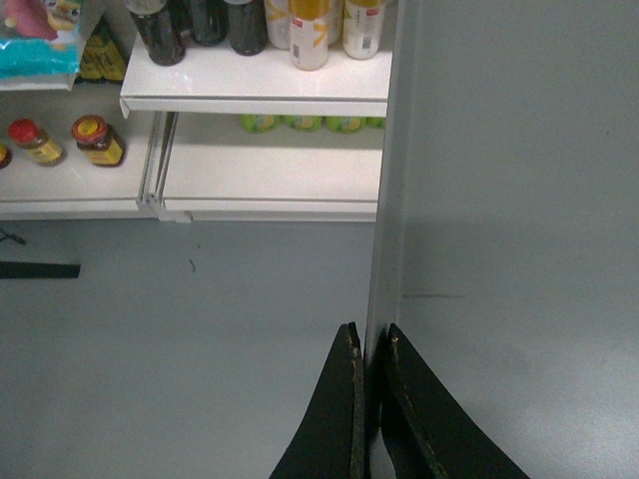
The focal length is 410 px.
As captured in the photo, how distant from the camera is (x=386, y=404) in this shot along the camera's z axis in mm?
86

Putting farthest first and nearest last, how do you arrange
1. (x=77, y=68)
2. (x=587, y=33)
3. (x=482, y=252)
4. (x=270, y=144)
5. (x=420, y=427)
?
(x=270, y=144), (x=77, y=68), (x=587, y=33), (x=482, y=252), (x=420, y=427)

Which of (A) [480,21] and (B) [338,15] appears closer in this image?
(A) [480,21]

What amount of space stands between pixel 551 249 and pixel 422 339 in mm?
44

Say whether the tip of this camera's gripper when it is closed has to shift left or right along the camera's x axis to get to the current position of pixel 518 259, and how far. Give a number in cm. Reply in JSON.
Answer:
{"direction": "right", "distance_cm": 4.3}

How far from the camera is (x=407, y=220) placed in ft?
0.372

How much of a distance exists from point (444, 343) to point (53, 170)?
1050 millimetres

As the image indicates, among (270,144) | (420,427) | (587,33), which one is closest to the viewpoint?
(420,427)

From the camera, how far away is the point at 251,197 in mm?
889

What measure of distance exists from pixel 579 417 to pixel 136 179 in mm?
959

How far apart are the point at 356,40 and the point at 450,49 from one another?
602 millimetres

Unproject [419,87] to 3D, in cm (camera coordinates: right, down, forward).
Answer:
(3.0, -5.2, 13.2)

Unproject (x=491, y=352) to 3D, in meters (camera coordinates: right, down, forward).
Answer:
(0.042, 0.027, 0.103)

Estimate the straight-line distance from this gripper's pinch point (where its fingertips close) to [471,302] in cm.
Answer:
3.1

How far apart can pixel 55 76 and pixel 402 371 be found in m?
0.754

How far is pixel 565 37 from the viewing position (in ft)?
0.462

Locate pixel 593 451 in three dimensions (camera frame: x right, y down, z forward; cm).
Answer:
(6.5, 5.0, 9.9)

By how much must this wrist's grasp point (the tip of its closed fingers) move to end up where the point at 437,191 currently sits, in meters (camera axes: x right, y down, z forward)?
(0.022, -0.039, 0.015)

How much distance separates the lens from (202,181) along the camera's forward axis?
900 mm

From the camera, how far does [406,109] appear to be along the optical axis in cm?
12.1

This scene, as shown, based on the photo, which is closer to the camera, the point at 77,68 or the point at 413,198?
the point at 413,198

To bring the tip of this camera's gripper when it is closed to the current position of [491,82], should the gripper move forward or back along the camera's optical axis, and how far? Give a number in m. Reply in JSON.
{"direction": "forward", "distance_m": 0.032}

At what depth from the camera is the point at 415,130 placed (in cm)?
12.3

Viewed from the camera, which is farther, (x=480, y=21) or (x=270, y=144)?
(x=270, y=144)

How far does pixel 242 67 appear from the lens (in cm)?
70.5

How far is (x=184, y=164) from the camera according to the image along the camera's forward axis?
3.009 feet

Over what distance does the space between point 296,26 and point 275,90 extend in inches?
4.20
